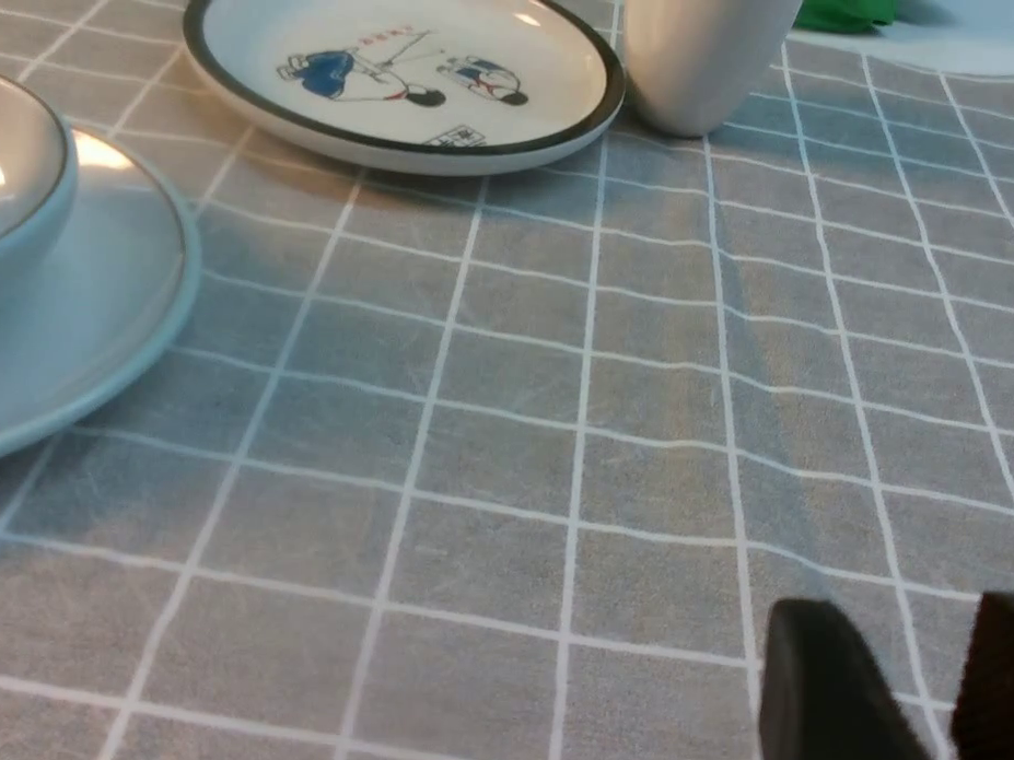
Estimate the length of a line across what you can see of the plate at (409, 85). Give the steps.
Physical size: about 17.8 cm
Edges: (210, 88), (624, 88)
Size in pixels = 624 - 210 = 414 px
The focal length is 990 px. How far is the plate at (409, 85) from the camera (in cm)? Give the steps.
Depth = focal length * physical size / size in pixels = 990 * 17.8 / 414 = 42.6 cm
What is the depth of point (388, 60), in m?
0.457
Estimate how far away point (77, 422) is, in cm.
27.8
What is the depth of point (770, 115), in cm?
50.7
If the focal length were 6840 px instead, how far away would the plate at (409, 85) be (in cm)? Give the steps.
Depth = focal length * physical size / size in pixels = 6840 * 17.8 / 414 = 294.1 cm
